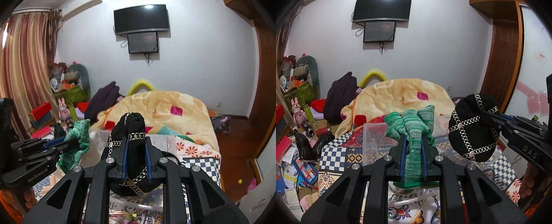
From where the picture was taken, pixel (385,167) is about seven centimetres away.
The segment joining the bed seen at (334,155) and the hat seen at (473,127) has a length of thirty-one centimetres.
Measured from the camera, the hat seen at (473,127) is fourteen centimetres away.
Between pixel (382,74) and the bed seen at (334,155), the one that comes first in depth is the bed seen at (334,155).
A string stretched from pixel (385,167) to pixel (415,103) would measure fifty-eight centimetres.
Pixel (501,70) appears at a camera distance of one hundred forty centimetres.
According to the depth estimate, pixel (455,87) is one hundred ninety-one centimetres from the camera.
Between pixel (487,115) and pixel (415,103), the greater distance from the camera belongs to pixel (415,103).
